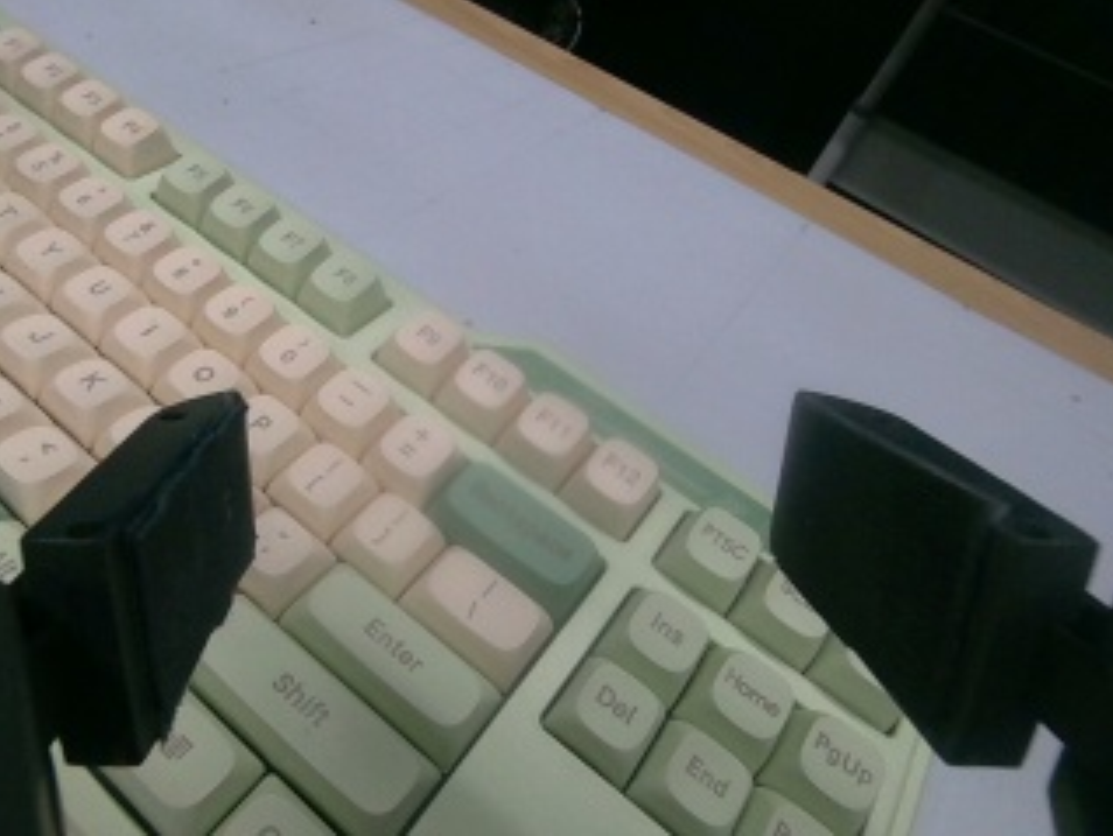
Before I do anything, I need to know how wide the Enter key @ [404, 638] is.
=> around 1.6 cm
How far back from the lens is the Enter key @ [404, 638]?
=> around 14.1 cm
depth of the Shift key @ [299, 690]
=> around 13.1 cm
How far is the Shift key @ [299, 690] located from the Enter key @ [404, 638]?
=> around 2.1 cm
